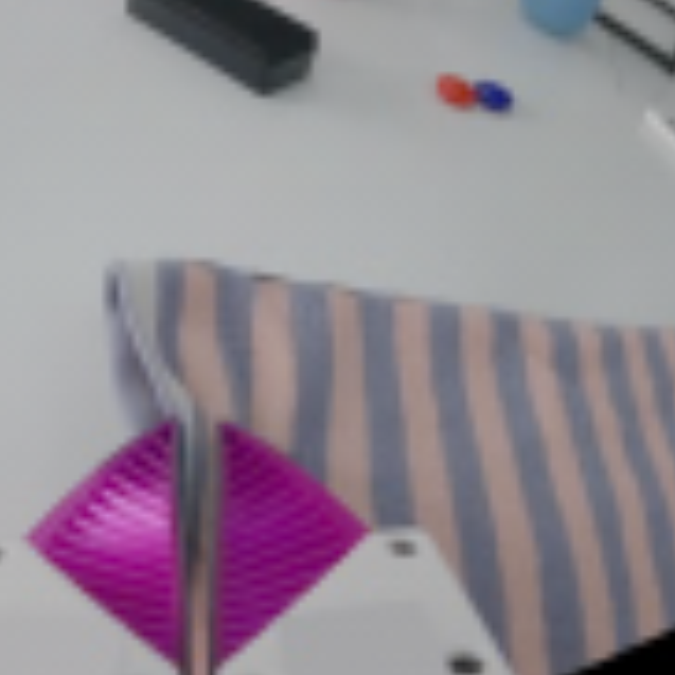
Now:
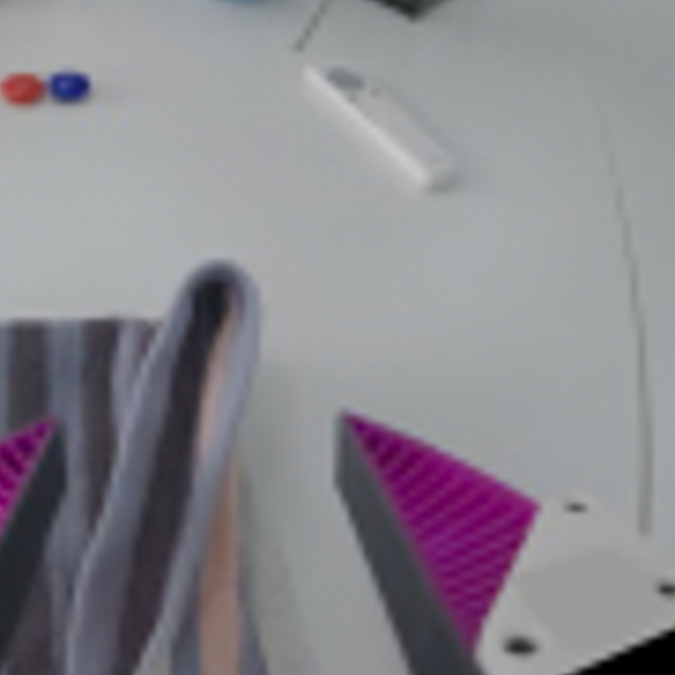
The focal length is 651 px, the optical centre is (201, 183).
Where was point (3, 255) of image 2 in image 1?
[528, 255]
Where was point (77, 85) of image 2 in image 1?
[499, 95]
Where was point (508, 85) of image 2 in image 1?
out of view
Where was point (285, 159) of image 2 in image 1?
[665, 191]
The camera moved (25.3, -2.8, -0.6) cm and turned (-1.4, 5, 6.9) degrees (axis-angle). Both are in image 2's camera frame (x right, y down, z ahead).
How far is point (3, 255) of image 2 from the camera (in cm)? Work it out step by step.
In image 1: (528, 255)
Lens distortion: too large to triangulate
Estimated depth ≈ 33.3 cm
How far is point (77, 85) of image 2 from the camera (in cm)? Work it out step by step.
In image 1: (499, 95)
Lens distortion: too large to triangulate
Estimated depth ≈ 44.8 cm
